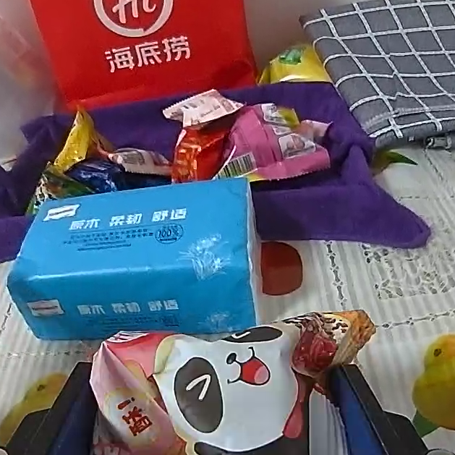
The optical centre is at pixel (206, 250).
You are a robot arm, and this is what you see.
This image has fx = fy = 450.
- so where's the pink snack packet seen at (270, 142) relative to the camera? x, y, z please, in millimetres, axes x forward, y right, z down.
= (338, 41, -90)
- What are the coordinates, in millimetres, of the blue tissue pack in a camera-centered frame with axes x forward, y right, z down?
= (246, -26, -1)
